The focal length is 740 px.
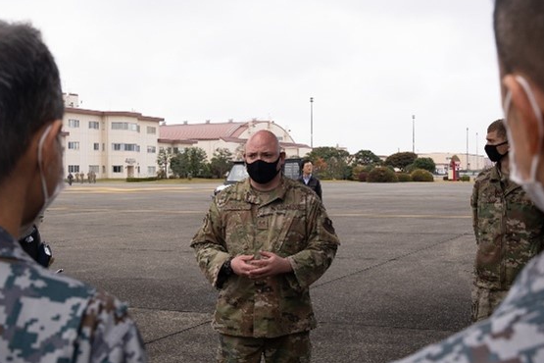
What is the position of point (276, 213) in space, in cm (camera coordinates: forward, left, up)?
(381, -3, -17)

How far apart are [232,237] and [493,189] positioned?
173cm

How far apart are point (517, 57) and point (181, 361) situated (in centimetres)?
484

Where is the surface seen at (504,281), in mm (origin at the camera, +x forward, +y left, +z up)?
(4338, -1370, -588)

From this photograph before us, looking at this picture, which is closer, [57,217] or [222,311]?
[222,311]

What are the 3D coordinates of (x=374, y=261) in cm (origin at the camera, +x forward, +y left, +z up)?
(1106, -155, -120)

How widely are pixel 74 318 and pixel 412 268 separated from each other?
31.2 feet

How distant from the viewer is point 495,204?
448cm

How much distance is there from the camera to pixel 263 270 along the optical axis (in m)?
3.52

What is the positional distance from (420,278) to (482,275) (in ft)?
16.8

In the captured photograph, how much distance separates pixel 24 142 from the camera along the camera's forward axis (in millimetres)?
1272

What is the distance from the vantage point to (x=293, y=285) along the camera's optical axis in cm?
363

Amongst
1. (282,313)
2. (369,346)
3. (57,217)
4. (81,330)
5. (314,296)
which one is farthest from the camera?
(57,217)

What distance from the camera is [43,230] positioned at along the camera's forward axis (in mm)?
15863

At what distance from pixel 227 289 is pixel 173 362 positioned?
203cm

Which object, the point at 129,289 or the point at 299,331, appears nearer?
the point at 299,331

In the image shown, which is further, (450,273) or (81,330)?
(450,273)

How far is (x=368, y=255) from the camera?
11.8 m

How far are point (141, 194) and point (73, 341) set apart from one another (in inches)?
1323

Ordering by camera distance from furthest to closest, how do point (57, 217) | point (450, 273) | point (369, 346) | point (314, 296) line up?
point (57, 217) > point (450, 273) > point (314, 296) > point (369, 346)

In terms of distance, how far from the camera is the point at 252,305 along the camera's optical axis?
142 inches

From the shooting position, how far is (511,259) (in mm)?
4318

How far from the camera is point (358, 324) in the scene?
22.3 feet
